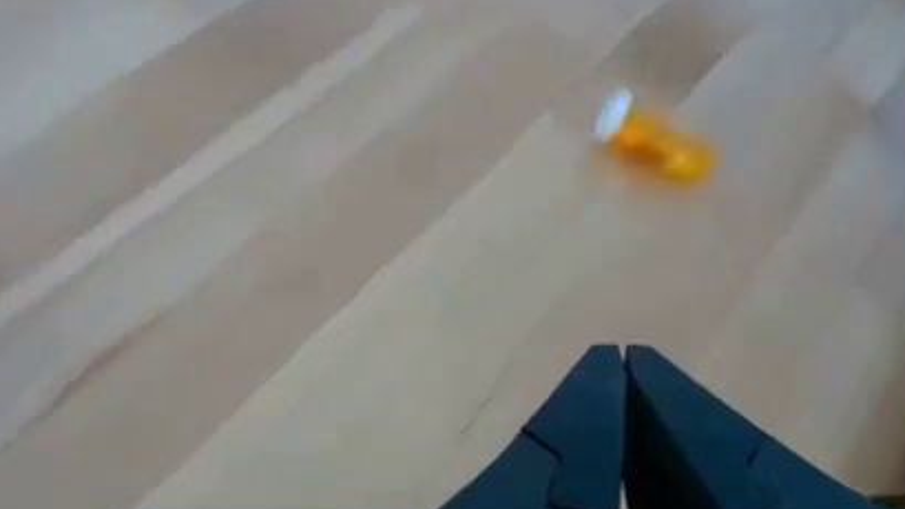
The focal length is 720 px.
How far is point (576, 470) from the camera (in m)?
0.066
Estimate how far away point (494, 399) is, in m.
0.310
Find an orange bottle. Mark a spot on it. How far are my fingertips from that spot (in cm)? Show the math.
Where the fingertips would meet: at (621, 378), depth ≈ 11.0 cm
Orange bottle: at (640, 136), depth ≈ 38.2 cm
Forward = object depth − fingertip depth = 38.2 − 11.0 = 27.2 cm
Right of the fingertips ≈ 3.5 cm
Down from the fingertips ≈ -8.1 cm
Straight-line distance = √(forward² + right² + down²) = √(27.2² + 3.5² + (-8.1)²) = 28.6 cm
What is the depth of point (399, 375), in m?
0.299
